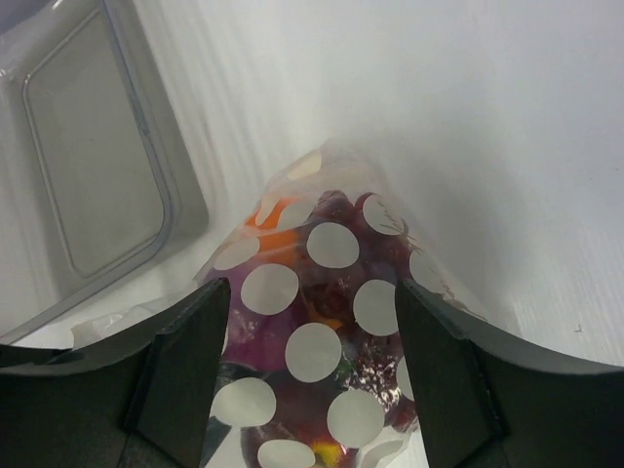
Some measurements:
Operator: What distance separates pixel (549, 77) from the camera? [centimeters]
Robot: That's 27.7 cm.
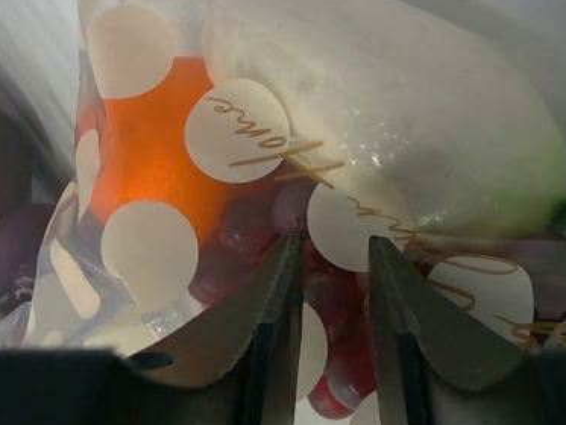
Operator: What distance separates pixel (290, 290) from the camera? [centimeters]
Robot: That's 12.0 cm.
